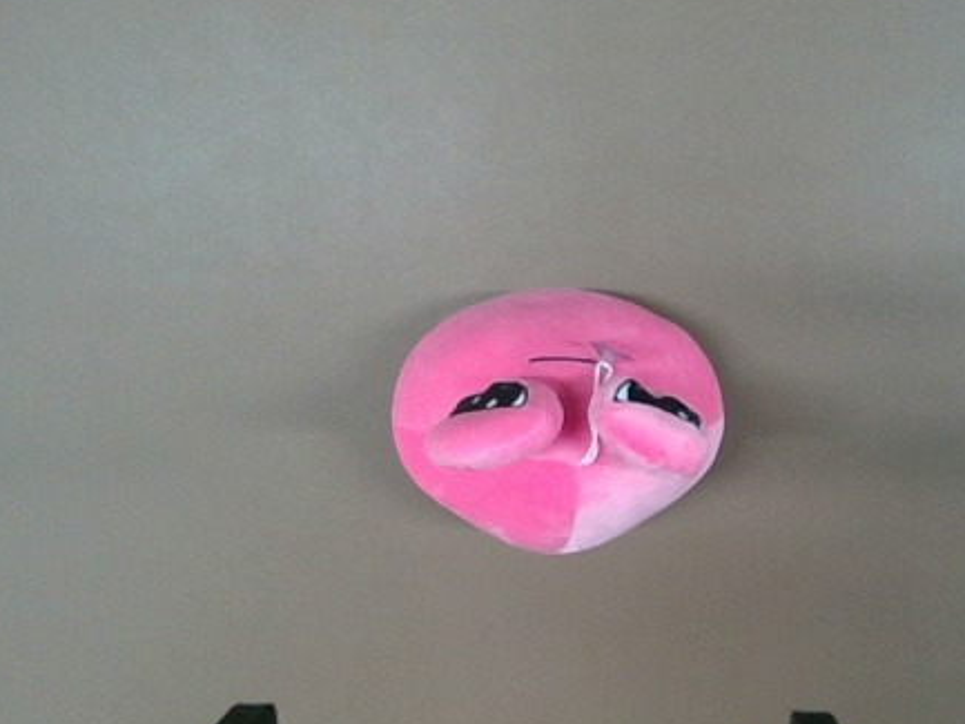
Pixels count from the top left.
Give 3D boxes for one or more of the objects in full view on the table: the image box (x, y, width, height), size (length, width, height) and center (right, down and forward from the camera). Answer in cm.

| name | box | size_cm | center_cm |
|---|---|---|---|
| pink plush toy | [392, 290, 332, 262] | [17.7, 13.5, 17.4] | [3.9, 2.9, 47.3] |

